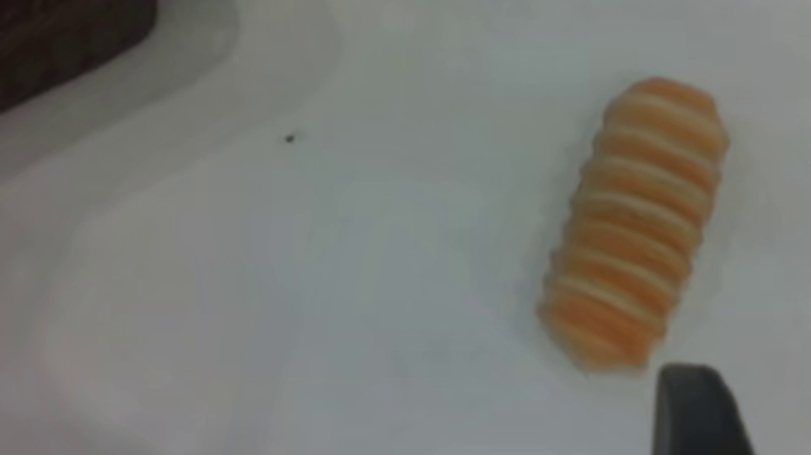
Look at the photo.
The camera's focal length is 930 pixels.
To fit around the bread at pixel (636, 225), the fingers should spread 62 mm.
Based on the photo, the length of the bread at pixel (636, 225) is estimated at 146 mm.
Measured from the camera, the bread at pixel (636, 225) is 419 mm away.
